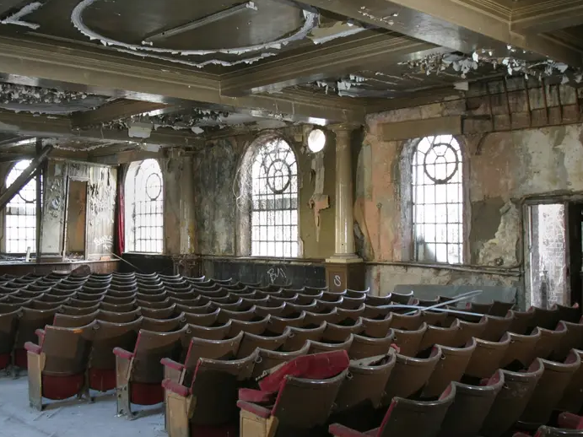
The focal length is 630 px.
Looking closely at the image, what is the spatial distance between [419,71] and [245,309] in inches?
157

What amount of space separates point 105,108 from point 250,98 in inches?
111

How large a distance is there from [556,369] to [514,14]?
350cm

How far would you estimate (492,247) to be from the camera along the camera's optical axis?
9.41 meters

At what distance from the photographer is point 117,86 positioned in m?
7.23

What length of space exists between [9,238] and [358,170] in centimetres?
942

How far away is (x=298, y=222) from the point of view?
12.1m

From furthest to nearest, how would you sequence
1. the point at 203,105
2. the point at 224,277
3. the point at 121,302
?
the point at 224,277 > the point at 203,105 > the point at 121,302

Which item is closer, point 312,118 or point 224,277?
point 312,118

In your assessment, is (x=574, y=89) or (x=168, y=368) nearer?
(x=168, y=368)

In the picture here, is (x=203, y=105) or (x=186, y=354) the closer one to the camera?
(x=186, y=354)

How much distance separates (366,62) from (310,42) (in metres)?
0.63

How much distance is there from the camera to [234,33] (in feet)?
20.9

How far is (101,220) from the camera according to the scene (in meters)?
15.2

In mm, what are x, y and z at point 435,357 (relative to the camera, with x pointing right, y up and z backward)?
(858, -835, -3896)

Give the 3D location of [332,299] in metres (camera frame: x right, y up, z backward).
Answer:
(0.48, -0.97, -7.56)

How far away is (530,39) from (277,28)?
2.37m

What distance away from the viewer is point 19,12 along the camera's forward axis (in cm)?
539

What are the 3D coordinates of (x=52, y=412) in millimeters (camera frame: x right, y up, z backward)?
(-2010, -1636, -5105)

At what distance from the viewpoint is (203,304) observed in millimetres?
6912

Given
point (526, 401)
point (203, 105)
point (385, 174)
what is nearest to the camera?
point (526, 401)

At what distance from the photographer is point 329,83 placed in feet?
30.0

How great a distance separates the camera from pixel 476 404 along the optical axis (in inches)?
127
